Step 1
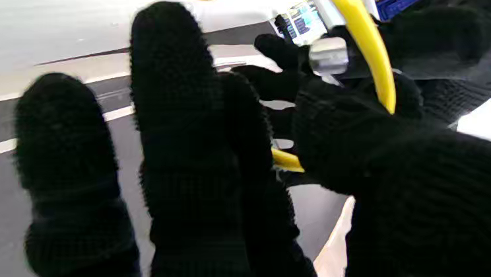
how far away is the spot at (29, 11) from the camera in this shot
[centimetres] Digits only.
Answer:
32.9
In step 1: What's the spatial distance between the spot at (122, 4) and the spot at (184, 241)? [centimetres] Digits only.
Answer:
38.5
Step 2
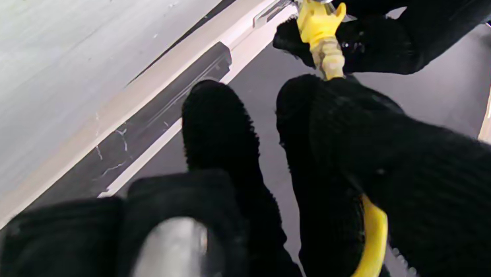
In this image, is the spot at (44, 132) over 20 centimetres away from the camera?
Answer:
yes
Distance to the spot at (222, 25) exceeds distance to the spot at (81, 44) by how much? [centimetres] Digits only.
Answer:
27.8
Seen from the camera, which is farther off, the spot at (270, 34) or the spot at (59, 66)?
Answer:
spot at (270, 34)
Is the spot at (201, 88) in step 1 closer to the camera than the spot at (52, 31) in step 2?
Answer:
yes
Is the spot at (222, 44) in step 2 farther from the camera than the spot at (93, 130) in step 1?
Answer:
yes
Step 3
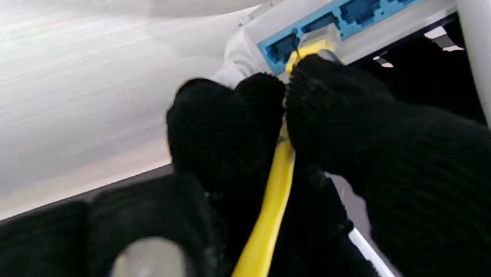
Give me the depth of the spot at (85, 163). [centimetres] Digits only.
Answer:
37.8
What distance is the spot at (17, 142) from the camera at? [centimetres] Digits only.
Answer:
26.7
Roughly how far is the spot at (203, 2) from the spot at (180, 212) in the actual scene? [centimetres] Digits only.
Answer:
15.7
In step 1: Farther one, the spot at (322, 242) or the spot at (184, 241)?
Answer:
spot at (322, 242)
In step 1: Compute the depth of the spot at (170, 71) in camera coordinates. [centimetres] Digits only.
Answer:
7.9
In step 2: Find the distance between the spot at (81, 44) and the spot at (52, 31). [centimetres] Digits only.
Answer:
4.9
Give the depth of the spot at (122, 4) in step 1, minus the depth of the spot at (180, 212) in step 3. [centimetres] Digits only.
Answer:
33.5
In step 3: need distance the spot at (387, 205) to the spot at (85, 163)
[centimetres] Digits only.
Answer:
36.3
